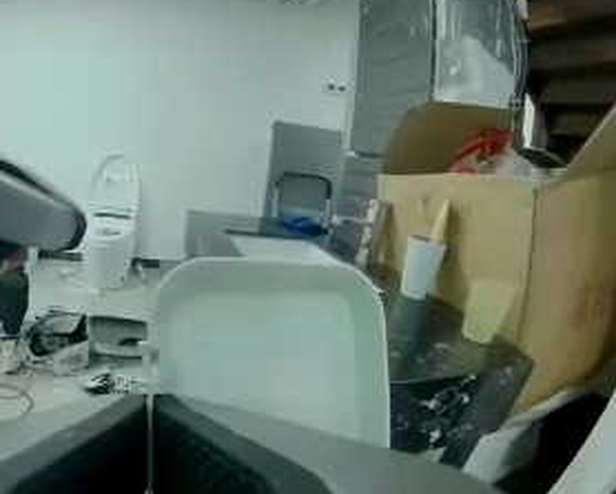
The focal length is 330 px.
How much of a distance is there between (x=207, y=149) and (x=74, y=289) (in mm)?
1581

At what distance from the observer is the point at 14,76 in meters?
1.796

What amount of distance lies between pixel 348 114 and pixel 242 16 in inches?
49.82

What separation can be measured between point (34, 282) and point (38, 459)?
264.2 centimetres

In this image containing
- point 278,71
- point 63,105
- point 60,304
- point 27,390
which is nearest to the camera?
point 27,390

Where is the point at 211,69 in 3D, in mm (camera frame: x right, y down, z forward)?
(-707, -1491, 2535)

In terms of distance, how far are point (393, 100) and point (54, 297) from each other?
2.262 m

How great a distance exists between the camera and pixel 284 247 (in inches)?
43.96

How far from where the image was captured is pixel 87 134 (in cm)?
220.3

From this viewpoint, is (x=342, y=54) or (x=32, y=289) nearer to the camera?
(x=32, y=289)

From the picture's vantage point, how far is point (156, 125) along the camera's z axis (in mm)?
2441

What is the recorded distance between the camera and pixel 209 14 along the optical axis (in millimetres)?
2413

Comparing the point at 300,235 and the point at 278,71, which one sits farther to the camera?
the point at 278,71

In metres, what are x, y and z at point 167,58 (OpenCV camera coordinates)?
(-1.037, -1.569, 2.350)

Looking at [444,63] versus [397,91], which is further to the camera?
[397,91]

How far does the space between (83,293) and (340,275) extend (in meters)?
2.437

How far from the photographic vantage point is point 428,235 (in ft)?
2.710

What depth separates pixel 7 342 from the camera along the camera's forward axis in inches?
44.39

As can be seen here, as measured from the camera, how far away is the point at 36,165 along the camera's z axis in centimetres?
206.2

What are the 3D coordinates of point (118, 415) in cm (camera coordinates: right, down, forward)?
(-5.3, 5.3, 8.5)

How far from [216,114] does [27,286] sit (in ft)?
6.758

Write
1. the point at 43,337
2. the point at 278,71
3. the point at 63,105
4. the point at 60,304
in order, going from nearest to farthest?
the point at 43,337 < the point at 60,304 < the point at 63,105 < the point at 278,71

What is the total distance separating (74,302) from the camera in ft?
6.053
